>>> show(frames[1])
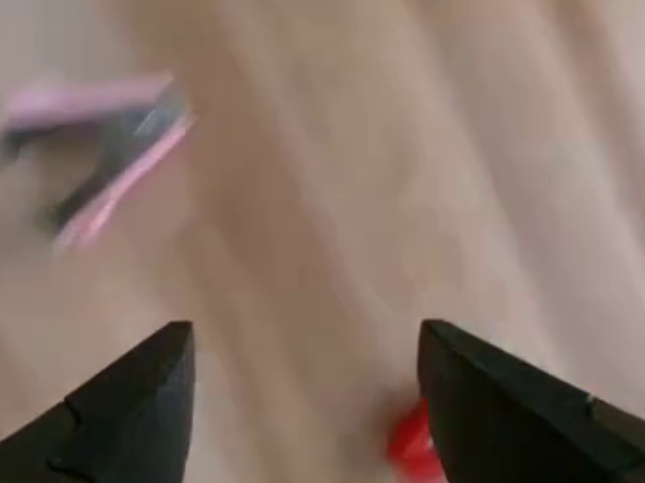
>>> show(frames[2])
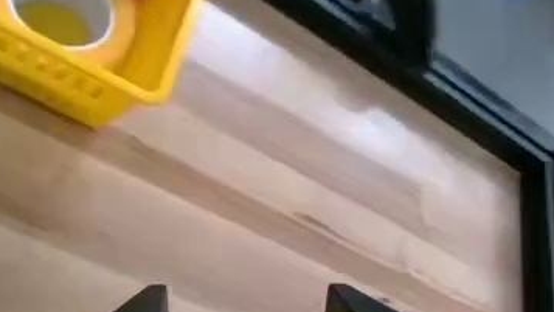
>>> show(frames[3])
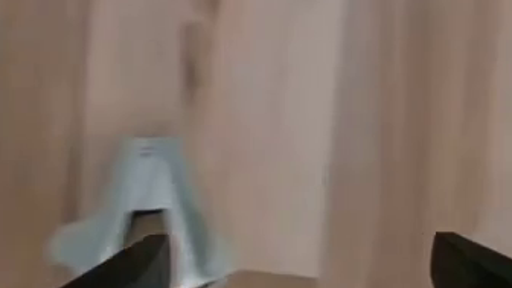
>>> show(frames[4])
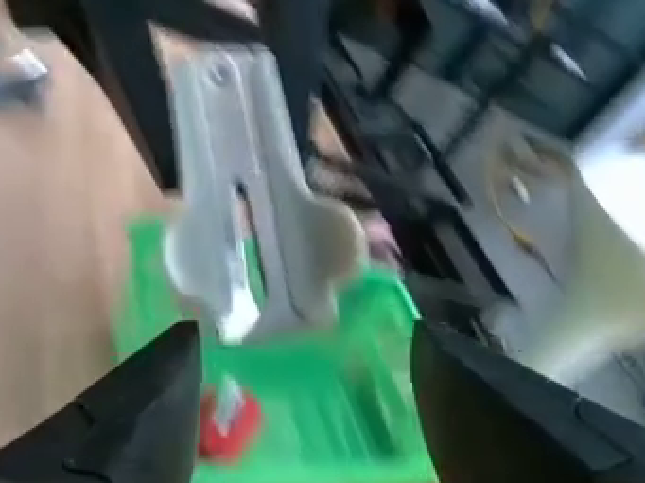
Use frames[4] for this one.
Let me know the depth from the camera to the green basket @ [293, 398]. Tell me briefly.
Somewhere near 30.0 cm.
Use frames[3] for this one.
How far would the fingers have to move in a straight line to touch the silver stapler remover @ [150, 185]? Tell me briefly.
The fingertips are 8.6 cm from the silver stapler remover @ [150, 185].
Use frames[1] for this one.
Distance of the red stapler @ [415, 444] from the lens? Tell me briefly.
It's 20.9 cm away.
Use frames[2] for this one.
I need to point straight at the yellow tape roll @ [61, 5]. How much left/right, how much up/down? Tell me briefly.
7.5 cm left and 6.6 cm up, then it's aligned.
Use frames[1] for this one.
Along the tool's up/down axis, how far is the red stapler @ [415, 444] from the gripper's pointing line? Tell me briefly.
It's 8.2 cm down.
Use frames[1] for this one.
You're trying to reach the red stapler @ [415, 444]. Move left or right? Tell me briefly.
Right, I think.
